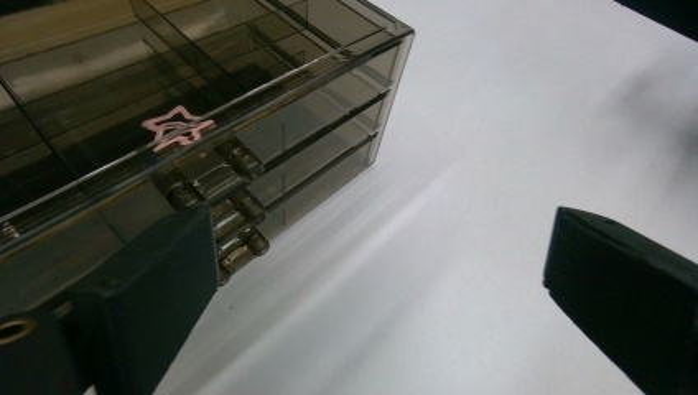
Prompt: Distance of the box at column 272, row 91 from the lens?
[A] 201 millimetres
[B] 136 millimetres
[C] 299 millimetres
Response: B

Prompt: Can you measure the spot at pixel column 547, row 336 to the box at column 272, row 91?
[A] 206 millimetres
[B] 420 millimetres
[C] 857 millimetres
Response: A

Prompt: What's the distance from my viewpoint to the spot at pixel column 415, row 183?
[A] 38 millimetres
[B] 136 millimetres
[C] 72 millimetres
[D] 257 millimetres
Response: D

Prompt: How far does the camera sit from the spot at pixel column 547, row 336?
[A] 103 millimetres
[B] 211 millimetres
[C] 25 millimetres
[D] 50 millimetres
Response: B

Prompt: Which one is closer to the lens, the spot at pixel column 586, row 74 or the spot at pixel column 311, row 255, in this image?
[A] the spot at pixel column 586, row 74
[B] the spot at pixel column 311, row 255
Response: B

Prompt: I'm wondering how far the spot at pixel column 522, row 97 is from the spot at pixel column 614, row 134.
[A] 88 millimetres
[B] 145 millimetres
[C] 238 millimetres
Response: A

